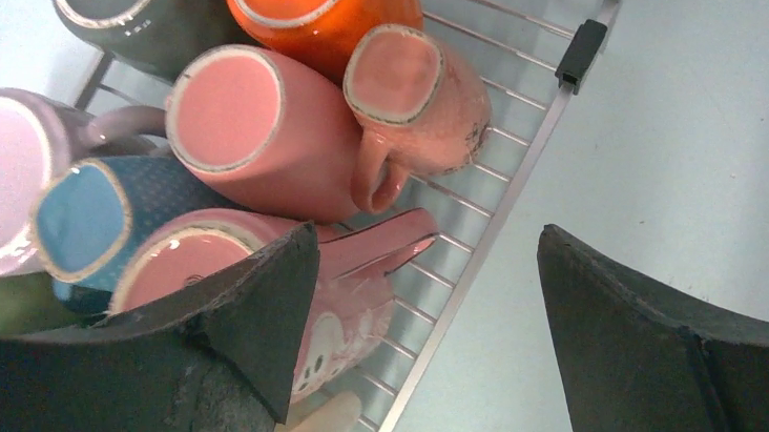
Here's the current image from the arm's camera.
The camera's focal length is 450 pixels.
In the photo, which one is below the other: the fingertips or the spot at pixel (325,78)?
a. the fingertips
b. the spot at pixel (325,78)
a. the fingertips
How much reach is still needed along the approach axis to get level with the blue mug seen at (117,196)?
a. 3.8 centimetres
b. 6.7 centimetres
a. 3.8 centimetres
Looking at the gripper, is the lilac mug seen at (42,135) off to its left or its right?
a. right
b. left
b. left
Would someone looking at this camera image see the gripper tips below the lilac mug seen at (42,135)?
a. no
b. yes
b. yes
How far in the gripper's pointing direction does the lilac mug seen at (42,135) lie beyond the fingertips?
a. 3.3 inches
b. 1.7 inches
a. 3.3 inches
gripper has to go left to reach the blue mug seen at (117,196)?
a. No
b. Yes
b. Yes
